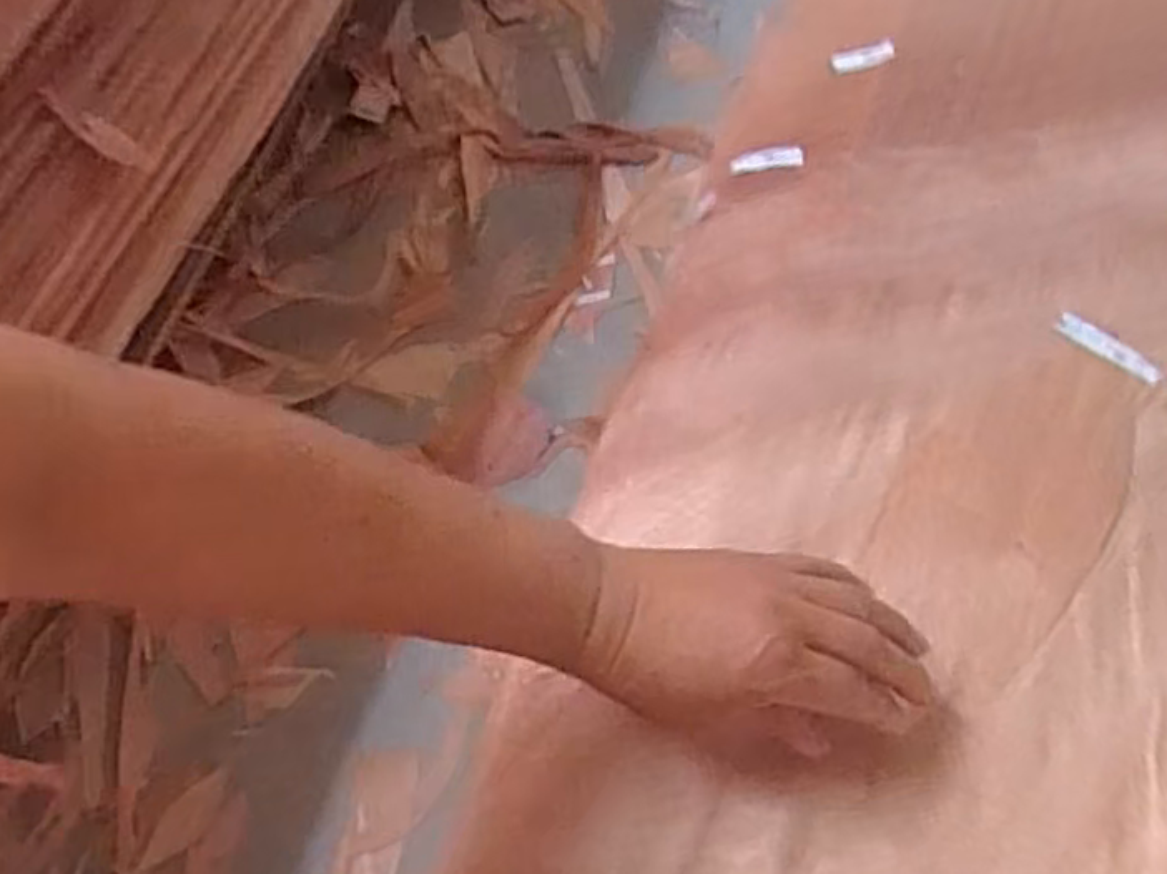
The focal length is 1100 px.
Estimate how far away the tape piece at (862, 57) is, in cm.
67.4
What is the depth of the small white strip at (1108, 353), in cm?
55.3
